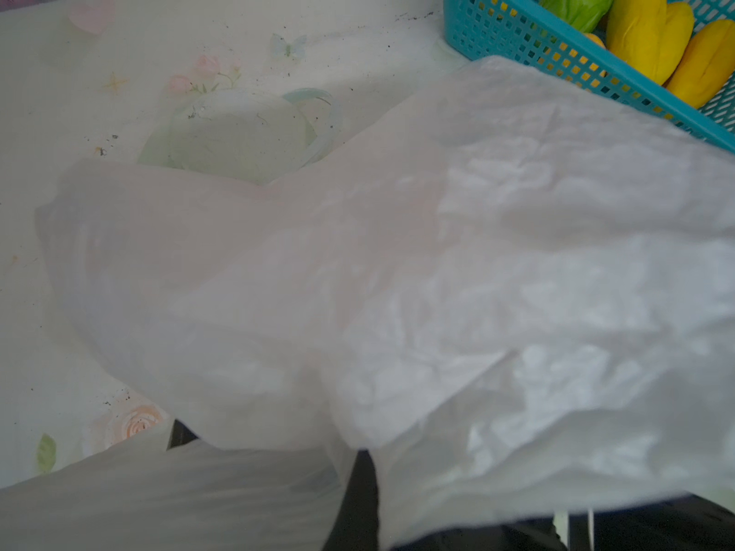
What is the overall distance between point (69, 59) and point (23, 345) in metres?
0.30

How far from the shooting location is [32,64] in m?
0.36

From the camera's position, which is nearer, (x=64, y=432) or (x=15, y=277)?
(x=64, y=432)

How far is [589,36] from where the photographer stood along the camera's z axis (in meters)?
0.30

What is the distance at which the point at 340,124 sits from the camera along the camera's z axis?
0.35 meters

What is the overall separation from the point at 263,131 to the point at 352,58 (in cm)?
13.4

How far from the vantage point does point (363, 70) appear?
1.176ft

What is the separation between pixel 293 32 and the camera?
14.54 inches

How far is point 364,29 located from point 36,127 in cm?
37.9

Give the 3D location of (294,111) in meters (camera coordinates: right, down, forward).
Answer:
(-0.082, -0.174, 0.350)

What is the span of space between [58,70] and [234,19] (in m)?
0.20

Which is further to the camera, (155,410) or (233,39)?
(233,39)

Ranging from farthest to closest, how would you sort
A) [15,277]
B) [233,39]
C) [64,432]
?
[233,39]
[15,277]
[64,432]

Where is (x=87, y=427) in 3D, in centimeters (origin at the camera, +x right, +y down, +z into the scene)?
(-25.2, 12.8, 29.8)

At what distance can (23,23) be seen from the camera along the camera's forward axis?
1.225 ft

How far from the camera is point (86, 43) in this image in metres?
0.37

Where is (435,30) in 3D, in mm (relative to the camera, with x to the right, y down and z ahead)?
(84, -281, 367)

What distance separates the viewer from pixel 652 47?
0.29 meters

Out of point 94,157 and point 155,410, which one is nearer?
point 155,410

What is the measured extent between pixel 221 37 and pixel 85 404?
39.0 cm

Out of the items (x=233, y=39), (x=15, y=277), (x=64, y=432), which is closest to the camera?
(x=64, y=432)

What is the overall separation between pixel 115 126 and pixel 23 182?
104mm

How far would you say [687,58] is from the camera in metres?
0.31
